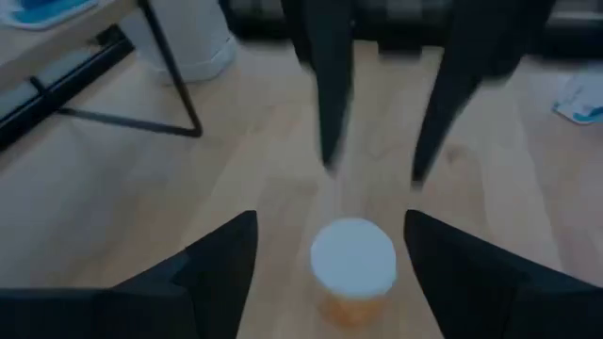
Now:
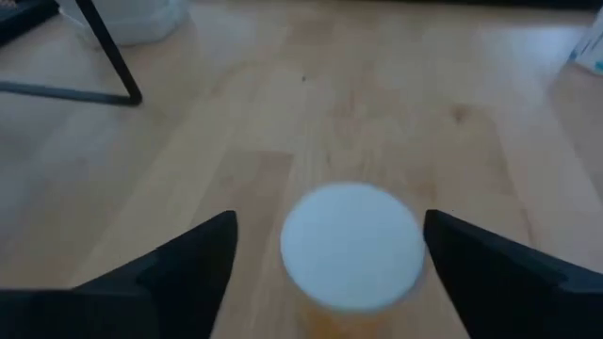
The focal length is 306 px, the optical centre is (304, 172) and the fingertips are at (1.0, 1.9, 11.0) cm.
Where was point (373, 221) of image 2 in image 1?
[367, 248]
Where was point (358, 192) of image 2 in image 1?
[361, 228]
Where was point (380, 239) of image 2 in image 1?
[370, 259]
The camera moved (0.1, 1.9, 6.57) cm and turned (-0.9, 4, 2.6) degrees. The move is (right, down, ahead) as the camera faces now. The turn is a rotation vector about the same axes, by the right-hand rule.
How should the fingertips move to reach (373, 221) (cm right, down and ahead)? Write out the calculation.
Same point in image 1: (367, 248)
Lens distortion: small
Corrected for the turn = (367, 248) rotated by (0.9, -4, -2.6) degrees = (348, 240)
Shift in x = 348 - 373 = -25 px
Pixels from centre = 348 - 304 = 44 px
Depth = (focal length · move right - pixels from centre · move ahead) / shift = (306 · 0.1 - 44 · 6.57) / (-25) = (30.6 - 289.08) / (-25) = -258.48 / (-25) = 10.3 cm
Right of the camera = (x - centre x) · depth / focal length = (373 - 304) · 10.3 / 306 = 2.3 cm
Down from the camera = (y - centre y) · depth / focal length = (221 - 172) · 10.3 / 306 = 1.6 cm
From the fingertips = (right, down, depth) - fingertips = (2.3, 1.6, 10.3) - (1.0, 1.9, 11.0) = (1.3, -0.3, -0.7) cm
Would the fingertips close on that exact spot? yes
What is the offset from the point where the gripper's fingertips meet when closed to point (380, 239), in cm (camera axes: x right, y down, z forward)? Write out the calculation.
Same point in image 1: (370, 259)
Lens distortion: small
Corrected for the turn = (370, 259) rotated by (0.9, -4, -2.6) degrees = (351, 250)
Shift in x = 351 - 380 = -29 px
Pixels from centre = 351 - 304 = 47 px
Depth = (focal length · move right - pixels from centre · move ahead) / shift = (306 · 0.1 - 47 · 6.57) / (-29) = (30.6 - 308.79) / (-29) = -278.19 / (-29) = 9.6 cm
Right of the camera = (x - centre x) · depth / focal length = (380 - 304) · 9.6 / 306 = 2.4 cm
Down from the camera = (y - centre y) · depth / focal length = (239 - 172) · 9.6 / 306 = 2.1 cm
From the fingertips = (right, down, depth) - fingertips = (2.4, 2.1, 9.6) - (1.0, 1.9, 11.0) = (1.4, 0.2, -1.4) cm
Would the fingertips close on that exact spot? yes
